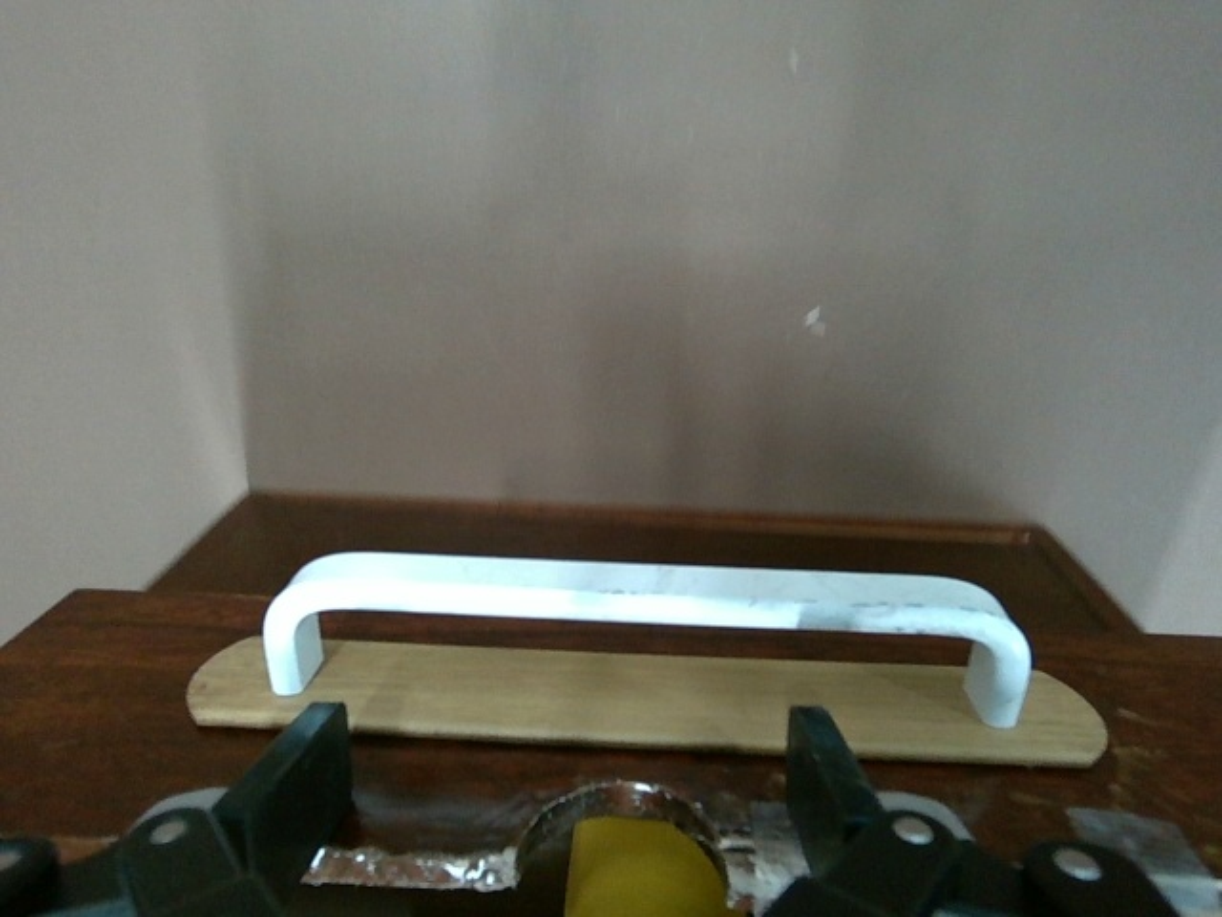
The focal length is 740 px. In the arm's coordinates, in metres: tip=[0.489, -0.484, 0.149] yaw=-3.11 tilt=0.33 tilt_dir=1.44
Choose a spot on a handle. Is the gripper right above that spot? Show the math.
Handle: at (640, 597)
Spot straight below the gripper: (570, 746)
Offset right in the picture ≈ 0.016 m
Offset up in the picture ≈ 0.039 m
Picture right, in the arm's axes = (cos(yaw), sin(yaw)) = (cos(-3.11), sin(-3.11)) = (-1.000, -0.032)
Picture up, in the arm's axes = (-sin(yaw), cos(yaw)) = (0.032, -1.000)
Move = offset right × picture right + offset up × picture up = 0.016 × (-1.000, -0.032) + 0.039 × (0.032, -1.000) = (-0.015, -0.040) m
Target = tip + move = (0.489, -0.484) + (-0.015, -0.040) = (0.474, -0.524) m
Distance to move = √((-0.015)² + (-0.040)²) = 0.043 m
Lined up (within 0.02 m)? 0.043 ≥ 0.02, so no
